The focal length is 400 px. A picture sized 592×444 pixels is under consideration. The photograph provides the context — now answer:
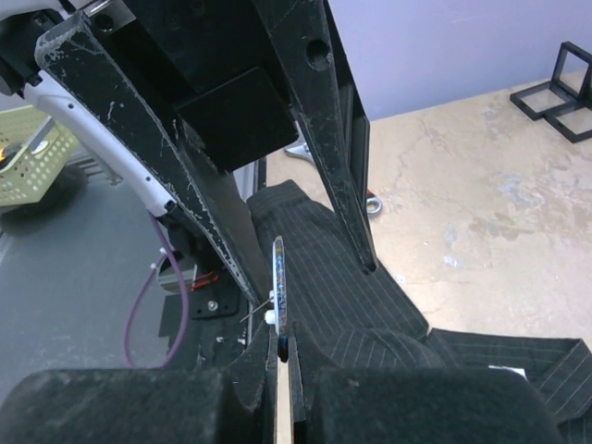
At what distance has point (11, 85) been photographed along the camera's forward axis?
15.75 inches

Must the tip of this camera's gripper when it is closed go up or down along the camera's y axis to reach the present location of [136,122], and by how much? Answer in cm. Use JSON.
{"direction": "up", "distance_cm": 7.4}

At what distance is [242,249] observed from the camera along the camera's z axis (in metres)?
0.16

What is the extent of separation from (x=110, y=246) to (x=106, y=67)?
2.070 ft

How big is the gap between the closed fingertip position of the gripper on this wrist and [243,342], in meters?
0.39

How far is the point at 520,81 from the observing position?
712mm

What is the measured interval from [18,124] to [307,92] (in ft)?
3.05

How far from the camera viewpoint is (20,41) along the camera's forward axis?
39.2cm

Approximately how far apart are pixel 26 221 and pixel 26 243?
7.2 cm

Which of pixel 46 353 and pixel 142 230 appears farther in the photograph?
pixel 142 230

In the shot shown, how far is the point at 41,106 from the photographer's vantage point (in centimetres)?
43.1

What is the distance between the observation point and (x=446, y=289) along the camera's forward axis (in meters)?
0.49

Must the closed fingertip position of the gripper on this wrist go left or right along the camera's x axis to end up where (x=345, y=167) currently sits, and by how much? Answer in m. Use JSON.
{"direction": "right", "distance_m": 0.022}

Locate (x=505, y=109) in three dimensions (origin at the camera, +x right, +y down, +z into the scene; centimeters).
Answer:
(34.4, -18.4, 66.2)

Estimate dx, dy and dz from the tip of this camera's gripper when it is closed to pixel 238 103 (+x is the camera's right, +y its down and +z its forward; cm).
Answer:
(-2.1, -8.9, 2.9)

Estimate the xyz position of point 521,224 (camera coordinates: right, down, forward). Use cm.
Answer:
(29.0, 0.3, 51.8)

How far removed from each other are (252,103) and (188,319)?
17.45 inches

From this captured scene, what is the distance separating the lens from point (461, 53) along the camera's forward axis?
672 millimetres

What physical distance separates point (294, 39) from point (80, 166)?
0.91 meters

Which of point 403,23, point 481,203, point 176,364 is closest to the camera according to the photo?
point 176,364

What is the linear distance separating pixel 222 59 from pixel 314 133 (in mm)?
50

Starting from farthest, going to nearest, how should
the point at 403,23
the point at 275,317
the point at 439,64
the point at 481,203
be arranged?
1. the point at 439,64
2. the point at 403,23
3. the point at 481,203
4. the point at 275,317

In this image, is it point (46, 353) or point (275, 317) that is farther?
point (46, 353)

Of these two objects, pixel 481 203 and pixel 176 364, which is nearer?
pixel 176 364

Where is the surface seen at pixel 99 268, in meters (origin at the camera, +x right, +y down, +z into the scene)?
(-0.333, 0.079, 0.671)

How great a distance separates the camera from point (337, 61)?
0.519ft

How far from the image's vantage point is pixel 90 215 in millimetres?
772
